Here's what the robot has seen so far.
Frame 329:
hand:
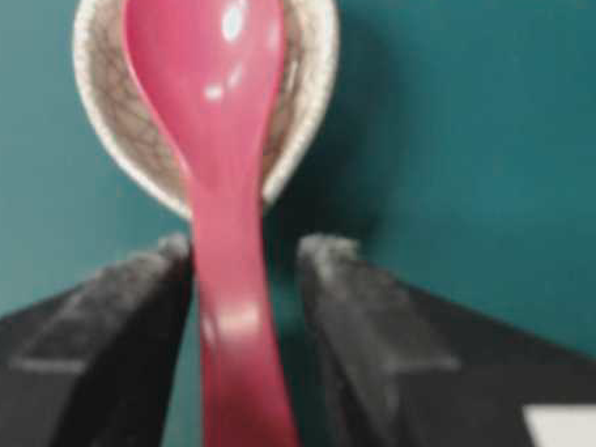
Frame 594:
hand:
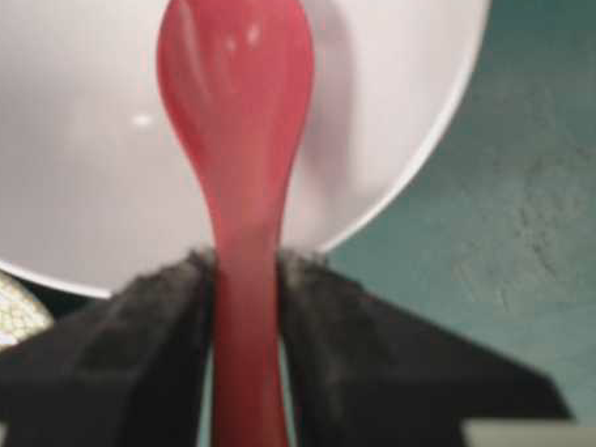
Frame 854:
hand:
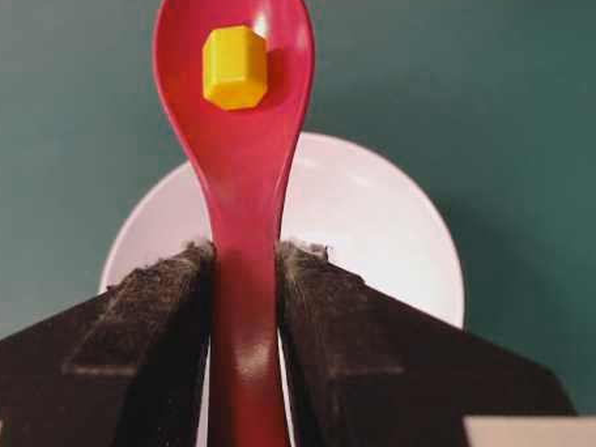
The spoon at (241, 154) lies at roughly 17.1 cm from the camera.
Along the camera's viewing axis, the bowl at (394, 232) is 38.1 cm out.
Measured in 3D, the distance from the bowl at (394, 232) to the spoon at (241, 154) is 21.7 cm.
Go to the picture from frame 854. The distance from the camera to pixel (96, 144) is 46.9 cm.
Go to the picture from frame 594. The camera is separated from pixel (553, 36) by 23.6 cm.
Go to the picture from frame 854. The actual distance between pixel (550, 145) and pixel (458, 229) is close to 6.4 cm.
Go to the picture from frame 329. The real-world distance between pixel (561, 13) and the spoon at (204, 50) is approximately 9.9 cm.
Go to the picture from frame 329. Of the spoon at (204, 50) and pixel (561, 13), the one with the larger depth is pixel (561, 13).
